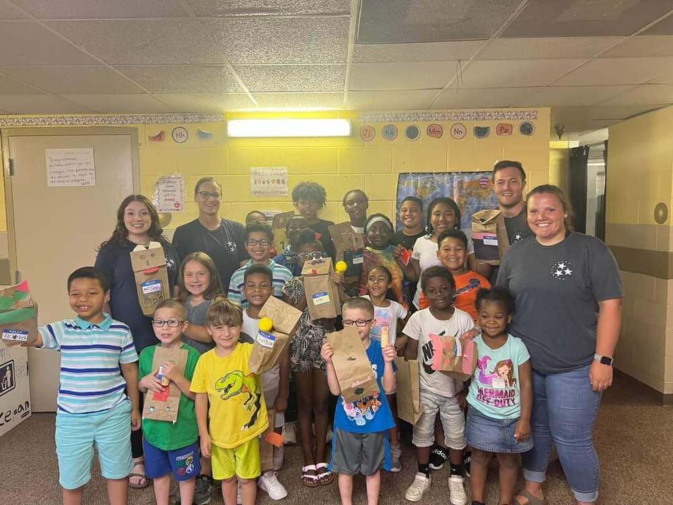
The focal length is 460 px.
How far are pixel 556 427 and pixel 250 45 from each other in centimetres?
219

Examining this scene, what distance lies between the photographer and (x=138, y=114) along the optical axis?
3338 millimetres

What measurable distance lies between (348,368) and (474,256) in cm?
119

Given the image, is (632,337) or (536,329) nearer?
(536,329)

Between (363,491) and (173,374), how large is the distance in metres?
1.15

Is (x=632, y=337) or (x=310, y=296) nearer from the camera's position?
(x=310, y=296)

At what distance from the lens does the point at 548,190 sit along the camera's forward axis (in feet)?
6.82

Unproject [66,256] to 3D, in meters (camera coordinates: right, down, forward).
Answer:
(-1.98, 0.03, 3.41)

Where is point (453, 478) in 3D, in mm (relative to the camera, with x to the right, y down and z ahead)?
(599, 1159, 2383)

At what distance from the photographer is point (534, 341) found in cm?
208

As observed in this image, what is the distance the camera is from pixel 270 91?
9.22 feet

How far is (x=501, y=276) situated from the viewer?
2.25m

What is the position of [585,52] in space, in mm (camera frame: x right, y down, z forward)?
(1225, -983, 2287)

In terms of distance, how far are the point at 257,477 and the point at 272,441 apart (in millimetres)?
187

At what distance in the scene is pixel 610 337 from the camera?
1.97m

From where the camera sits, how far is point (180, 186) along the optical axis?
3.33 metres

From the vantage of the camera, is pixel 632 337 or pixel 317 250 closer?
pixel 317 250

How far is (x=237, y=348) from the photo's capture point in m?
2.14

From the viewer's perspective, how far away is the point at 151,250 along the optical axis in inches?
95.3

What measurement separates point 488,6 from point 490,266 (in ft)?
4.58

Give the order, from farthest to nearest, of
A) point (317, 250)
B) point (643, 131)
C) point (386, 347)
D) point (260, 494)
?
point (643, 131) → point (317, 250) → point (260, 494) → point (386, 347)

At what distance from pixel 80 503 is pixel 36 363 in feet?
5.45

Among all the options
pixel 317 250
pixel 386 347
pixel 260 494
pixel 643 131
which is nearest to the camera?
pixel 386 347
